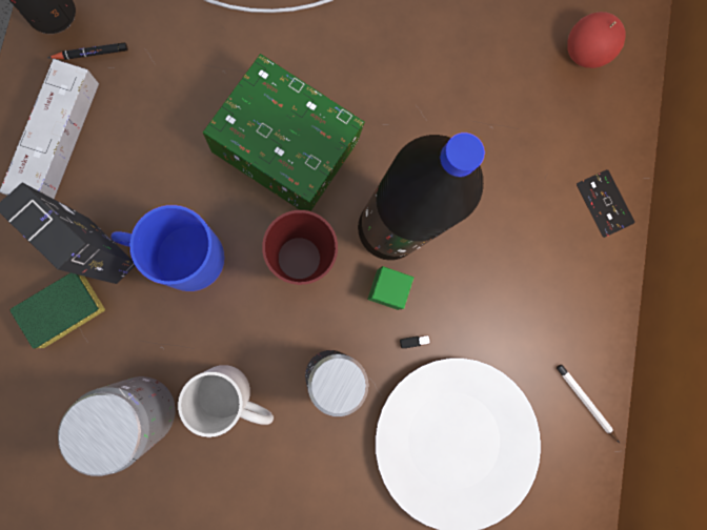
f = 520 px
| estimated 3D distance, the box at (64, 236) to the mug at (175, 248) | 0.182 metres. |
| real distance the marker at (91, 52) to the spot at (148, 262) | 0.310 metres. |
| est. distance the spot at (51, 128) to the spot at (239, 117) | 0.240 metres. |
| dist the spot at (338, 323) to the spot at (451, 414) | 0.191 metres. |
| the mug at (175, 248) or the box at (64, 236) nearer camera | The box. |
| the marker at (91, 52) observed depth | 0.680 metres. |
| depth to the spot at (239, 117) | 0.628 metres. |
